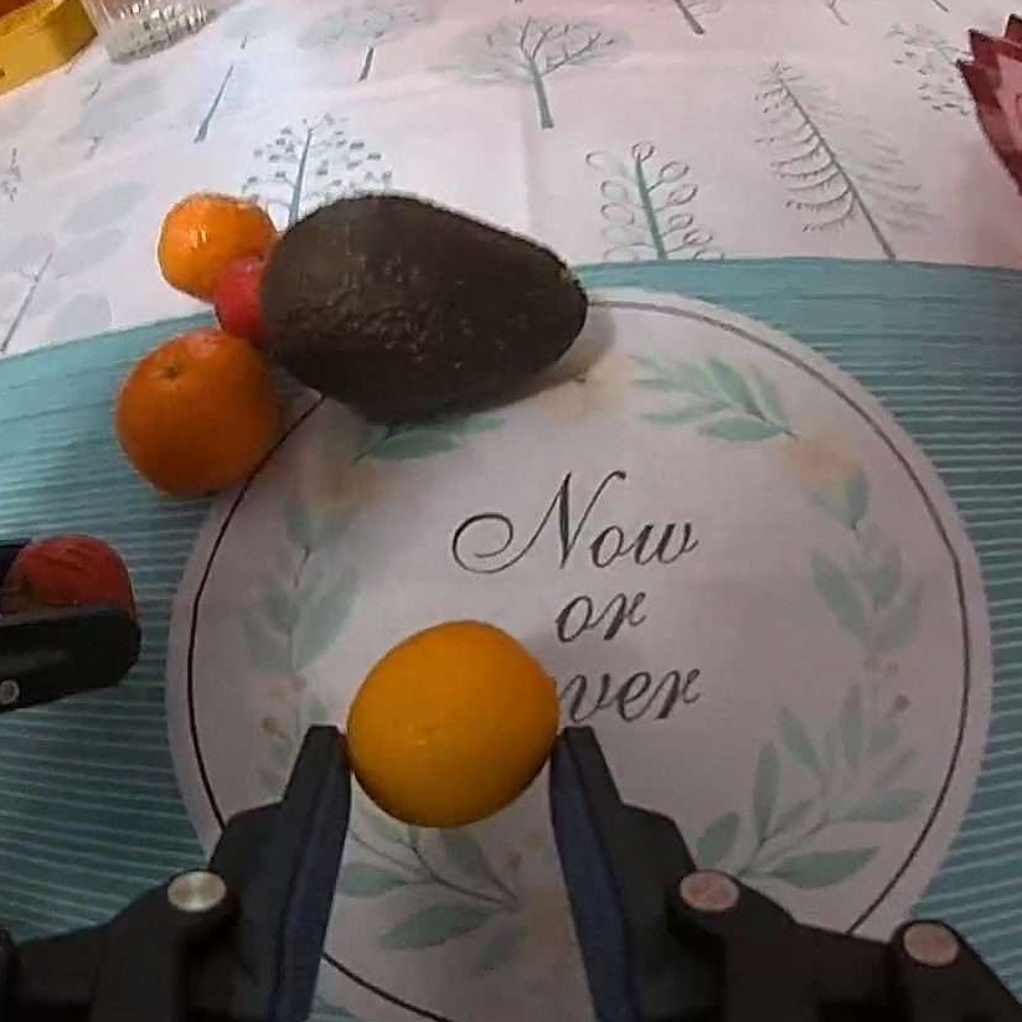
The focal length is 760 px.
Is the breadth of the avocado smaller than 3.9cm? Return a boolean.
False
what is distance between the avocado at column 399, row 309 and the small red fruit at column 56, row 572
10.1cm
